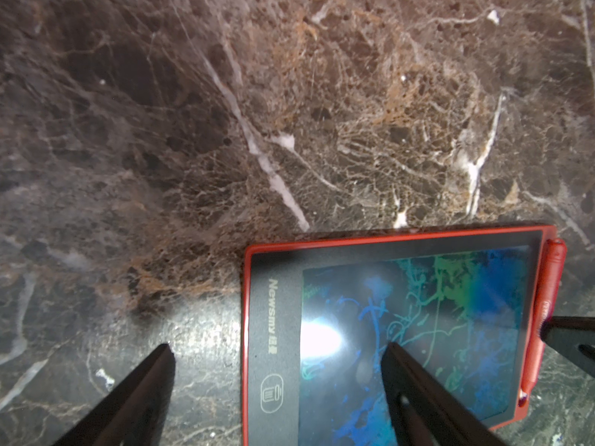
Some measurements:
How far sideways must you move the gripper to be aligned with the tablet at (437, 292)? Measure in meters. 0.095 m right
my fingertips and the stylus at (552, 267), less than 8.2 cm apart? no
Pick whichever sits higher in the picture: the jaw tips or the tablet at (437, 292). the tablet at (437, 292)
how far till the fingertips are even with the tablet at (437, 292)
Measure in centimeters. 5.3 cm
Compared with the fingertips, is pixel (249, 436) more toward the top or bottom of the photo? bottom
